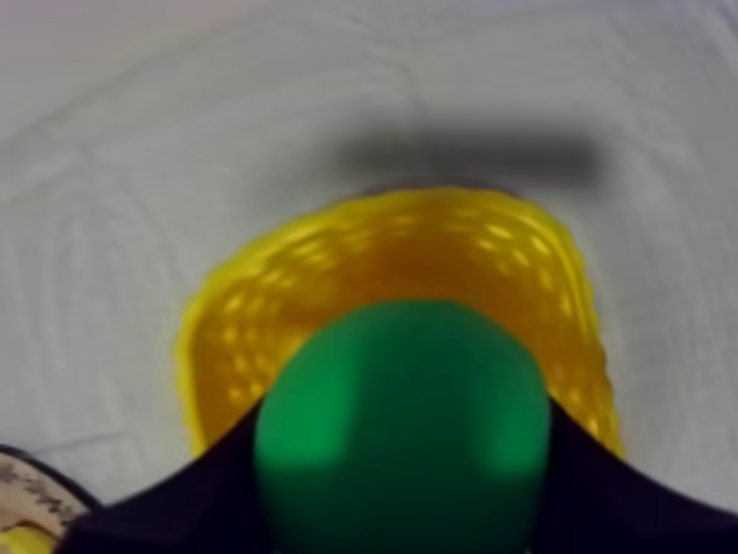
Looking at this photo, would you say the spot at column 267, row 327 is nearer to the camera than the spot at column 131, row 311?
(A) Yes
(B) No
A
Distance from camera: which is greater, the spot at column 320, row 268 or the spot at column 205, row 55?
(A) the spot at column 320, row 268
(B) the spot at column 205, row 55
B
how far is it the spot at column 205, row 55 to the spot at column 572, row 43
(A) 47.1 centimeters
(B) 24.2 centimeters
B
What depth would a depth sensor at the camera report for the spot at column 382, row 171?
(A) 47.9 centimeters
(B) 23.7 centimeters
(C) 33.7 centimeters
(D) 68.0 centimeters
C
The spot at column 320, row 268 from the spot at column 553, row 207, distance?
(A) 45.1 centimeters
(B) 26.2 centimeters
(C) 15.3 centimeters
C
